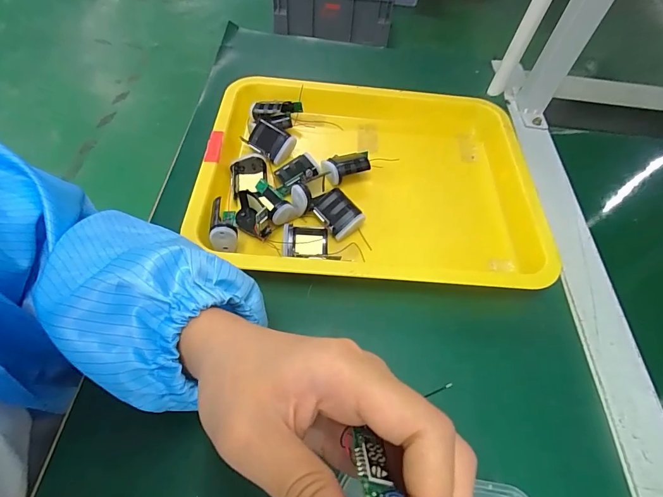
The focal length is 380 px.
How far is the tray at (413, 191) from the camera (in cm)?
39.2
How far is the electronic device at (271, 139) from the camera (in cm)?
40.8
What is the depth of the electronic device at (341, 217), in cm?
36.1
